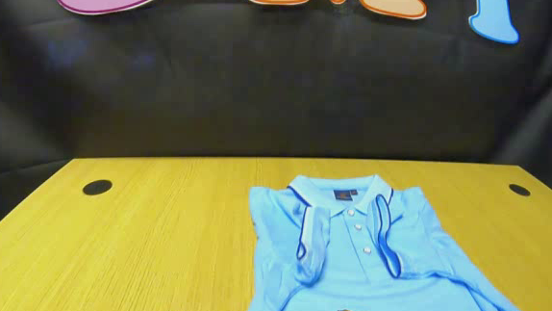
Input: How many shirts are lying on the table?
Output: One shirt.
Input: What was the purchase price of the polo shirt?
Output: The photo cannot show its price.
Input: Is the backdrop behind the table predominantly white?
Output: No, the backdrop is predominantly black.
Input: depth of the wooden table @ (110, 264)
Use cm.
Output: Around 28.0 cm
